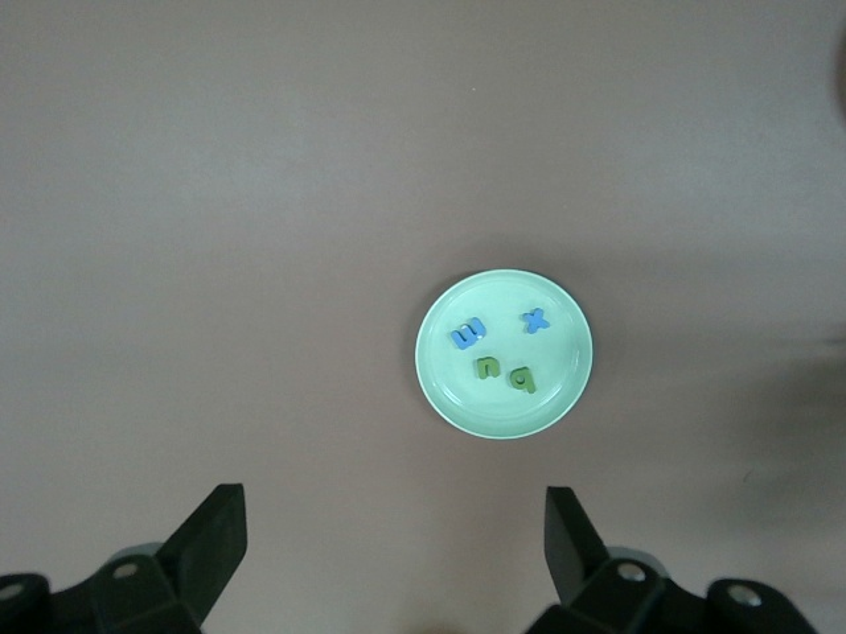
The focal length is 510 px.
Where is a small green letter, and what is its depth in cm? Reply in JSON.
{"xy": [521, 379], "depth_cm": 60.4}
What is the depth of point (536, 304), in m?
0.588
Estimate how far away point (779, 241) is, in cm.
57.4
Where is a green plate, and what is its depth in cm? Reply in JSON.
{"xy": [504, 355], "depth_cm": 60.3}
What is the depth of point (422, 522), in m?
0.659
